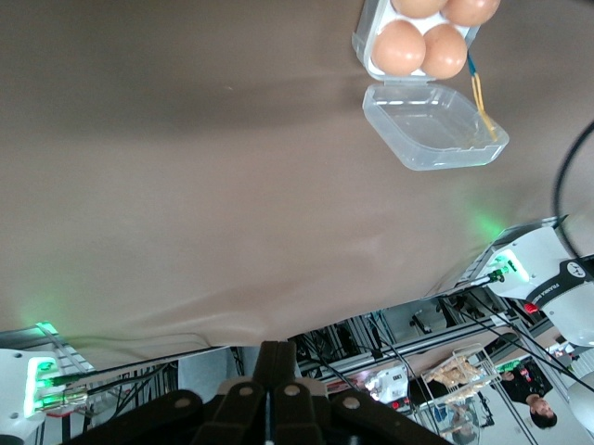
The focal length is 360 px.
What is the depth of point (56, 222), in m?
0.375
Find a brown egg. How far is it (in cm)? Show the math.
Pixel: (399, 46)
Edges: (380, 34), (420, 65)
Size in the image = √((420 - 380)² + (65 - 34)²) = 51 px
Real size ≈ 4.2 cm
Depth = focal length · real size / size in the image = 360 · 4.2 / 51 = 29.6 cm
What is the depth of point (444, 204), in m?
0.616
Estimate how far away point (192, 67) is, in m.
0.300
